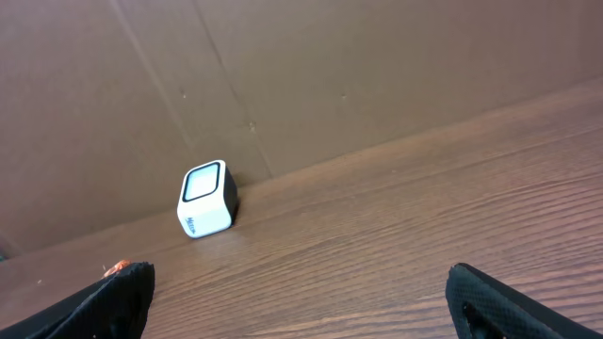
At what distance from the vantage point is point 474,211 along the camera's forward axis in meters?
0.37

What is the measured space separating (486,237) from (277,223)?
29.3 centimetres

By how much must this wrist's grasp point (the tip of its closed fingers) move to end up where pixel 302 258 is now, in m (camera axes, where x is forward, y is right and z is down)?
(0.306, 0.006, 0.084)

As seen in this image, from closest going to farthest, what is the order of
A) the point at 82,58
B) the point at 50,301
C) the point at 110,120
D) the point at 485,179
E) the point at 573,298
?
the point at 573,298 < the point at 485,179 < the point at 50,301 < the point at 82,58 < the point at 110,120

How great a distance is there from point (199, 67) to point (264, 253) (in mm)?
377

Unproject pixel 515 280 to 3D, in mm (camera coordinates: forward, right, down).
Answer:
(272, 195, 101)

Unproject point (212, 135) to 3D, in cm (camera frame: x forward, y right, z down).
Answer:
(64.6, -18.2, -7.0)

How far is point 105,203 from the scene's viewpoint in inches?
29.34

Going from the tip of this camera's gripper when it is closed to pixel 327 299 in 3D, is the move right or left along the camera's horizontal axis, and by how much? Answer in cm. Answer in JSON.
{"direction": "right", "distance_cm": 3.1}

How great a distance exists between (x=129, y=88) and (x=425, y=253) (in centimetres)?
61.1

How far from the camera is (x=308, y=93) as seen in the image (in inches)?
23.42

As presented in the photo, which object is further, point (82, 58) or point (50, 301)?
point (82, 58)

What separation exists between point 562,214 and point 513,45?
358 mm

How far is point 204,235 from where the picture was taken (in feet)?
1.79

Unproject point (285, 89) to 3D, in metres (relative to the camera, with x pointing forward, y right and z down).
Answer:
(0.595, -0.025, -0.152)

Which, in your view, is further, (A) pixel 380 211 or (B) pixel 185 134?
(B) pixel 185 134

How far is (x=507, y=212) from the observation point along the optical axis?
346 millimetres

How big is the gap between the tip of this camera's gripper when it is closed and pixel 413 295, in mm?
246

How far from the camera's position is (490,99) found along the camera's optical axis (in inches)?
22.66

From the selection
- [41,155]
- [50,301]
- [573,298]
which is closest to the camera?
[573,298]

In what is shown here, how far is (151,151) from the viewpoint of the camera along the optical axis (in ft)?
2.21

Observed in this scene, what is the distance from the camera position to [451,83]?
56.8 cm

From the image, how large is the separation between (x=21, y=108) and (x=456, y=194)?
2.814ft

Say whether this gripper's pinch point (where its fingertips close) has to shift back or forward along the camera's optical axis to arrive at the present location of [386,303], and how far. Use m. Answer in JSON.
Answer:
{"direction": "forward", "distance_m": 0.203}

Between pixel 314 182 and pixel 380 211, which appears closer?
pixel 380 211

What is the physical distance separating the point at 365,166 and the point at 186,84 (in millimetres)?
383

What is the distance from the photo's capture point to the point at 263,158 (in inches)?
26.05
